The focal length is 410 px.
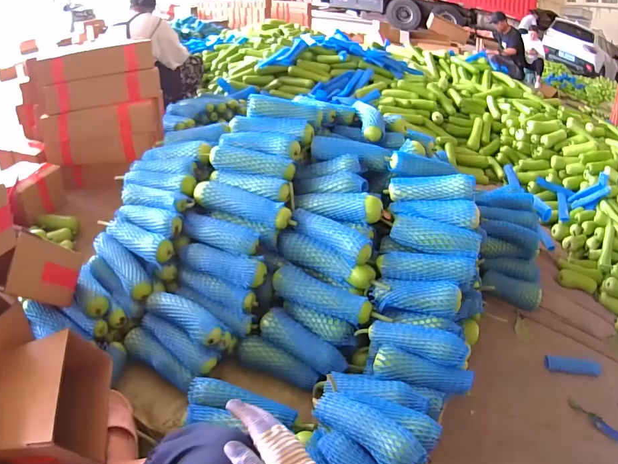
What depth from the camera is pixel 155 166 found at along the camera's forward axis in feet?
3.770

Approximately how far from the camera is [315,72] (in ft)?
7.794

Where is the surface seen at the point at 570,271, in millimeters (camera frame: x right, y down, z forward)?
(1027, 123, 1345)

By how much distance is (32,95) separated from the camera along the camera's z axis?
1.508 m

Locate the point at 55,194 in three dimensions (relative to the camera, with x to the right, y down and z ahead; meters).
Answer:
(-1.056, -0.177, 1.488)

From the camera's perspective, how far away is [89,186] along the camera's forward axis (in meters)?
1.633

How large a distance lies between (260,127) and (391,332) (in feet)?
2.236

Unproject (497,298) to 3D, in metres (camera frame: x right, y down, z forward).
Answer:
(0.645, 0.204, 1.267)

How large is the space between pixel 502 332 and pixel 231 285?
84.9 centimetres

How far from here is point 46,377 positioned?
591mm

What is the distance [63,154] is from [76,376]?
1257 millimetres

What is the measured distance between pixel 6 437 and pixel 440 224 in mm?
1054

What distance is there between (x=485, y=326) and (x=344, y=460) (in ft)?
2.428

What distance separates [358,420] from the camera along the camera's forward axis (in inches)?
26.35

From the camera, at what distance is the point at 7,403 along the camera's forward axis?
56.7cm

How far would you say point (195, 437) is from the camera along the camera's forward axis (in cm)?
44.0

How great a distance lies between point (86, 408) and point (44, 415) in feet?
0.409

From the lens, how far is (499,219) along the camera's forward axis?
124.4 centimetres
